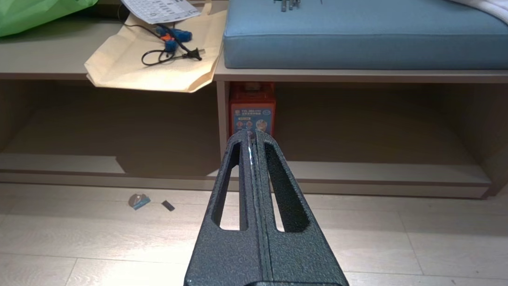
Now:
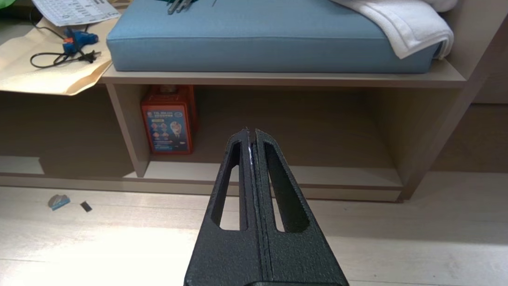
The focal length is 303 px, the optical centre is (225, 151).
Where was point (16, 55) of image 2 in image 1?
[117, 53]
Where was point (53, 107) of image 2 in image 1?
[117, 106]
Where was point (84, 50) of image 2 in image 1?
[188, 47]
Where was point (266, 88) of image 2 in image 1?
[329, 86]
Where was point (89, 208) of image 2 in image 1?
[171, 207]
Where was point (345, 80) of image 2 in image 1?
[463, 77]
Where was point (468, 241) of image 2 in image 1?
out of view
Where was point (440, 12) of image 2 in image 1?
out of view
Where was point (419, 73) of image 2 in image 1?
out of view
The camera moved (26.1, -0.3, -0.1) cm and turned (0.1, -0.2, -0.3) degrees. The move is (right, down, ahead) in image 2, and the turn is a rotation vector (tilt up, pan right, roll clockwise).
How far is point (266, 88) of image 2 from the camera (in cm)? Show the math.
Same point in image 1: (329, 86)
Lens distortion: small
With the camera's turn undone = (329, 86) rotated by (-0.1, 0.2, 0.3) degrees = (330, 87)
Parallax in x = 330 − 266 = 64 px
Pixels from centre = 330 − 225 = 105 px
Depth = (focal length × move right − pixels from centre × move ahead) ÷ parallax = (303 × 26.1 − 105 × (-0.1)) ÷ 64 = (7908.3 − (-10.5)) ÷ 64 = 7918.8 ÷ 64 = 123.7 cm
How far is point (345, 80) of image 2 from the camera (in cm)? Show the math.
Same point in image 1: (463, 77)
Lens distortion: small
With the camera's turn undone = (463, 77) rotated by (-0.1, 0.2, 0.3) degrees = (465, 79)
Parallax in x = 465 − 345 = 120 px
Pixels from centre = 465 − 225 = 240 px
Depth = (focal length × move right − pixels from centre × move ahead) ÷ parallax = (303 × 26.1 − 240 × (-0.1)) ÷ 120 = (7908.3 − (-24)) ÷ 120 = 7932.3 ÷ 120 = 66.1 cm
